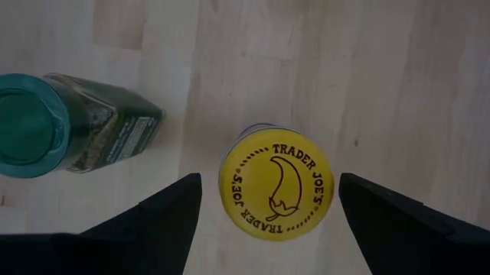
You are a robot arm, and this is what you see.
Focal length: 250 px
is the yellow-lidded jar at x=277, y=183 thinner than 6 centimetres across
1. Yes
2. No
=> 1.
